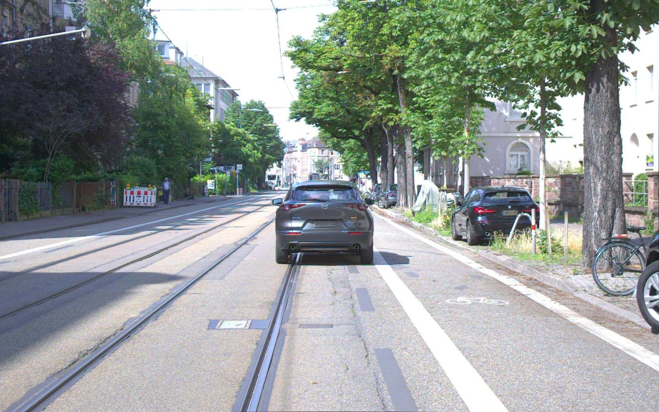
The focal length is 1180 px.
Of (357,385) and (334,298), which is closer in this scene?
(357,385)

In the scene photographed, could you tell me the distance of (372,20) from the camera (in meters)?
55.7

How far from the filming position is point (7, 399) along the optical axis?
26.5 ft

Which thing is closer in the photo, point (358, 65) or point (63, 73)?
point (63, 73)

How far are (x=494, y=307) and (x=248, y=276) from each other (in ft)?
17.2

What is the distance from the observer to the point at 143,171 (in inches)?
2998

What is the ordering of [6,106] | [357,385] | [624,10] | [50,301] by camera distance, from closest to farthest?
1. [357,385]
2. [50,301]
3. [624,10]
4. [6,106]

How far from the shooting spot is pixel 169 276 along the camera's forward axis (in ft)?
60.4

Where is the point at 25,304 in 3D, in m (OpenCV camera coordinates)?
(-3.68, 1.24, 14.33)

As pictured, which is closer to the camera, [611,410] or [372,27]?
[611,410]

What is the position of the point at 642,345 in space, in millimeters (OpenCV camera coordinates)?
(2938, 1337, 10984)

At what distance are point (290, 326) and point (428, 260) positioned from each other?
1055 centimetres

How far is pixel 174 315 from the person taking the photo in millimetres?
13049

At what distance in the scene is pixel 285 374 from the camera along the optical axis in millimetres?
9118

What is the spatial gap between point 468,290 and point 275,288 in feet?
8.76

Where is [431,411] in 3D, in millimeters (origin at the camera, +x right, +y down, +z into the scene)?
(680, 1366, 7698)

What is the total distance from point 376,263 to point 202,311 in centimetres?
784

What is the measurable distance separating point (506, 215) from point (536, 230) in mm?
3732

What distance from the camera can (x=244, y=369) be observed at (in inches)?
370

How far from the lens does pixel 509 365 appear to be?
9.72 metres

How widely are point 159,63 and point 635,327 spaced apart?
58815mm

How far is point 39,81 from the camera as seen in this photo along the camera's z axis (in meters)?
53.7

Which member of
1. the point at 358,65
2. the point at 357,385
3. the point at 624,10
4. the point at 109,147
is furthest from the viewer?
the point at 358,65
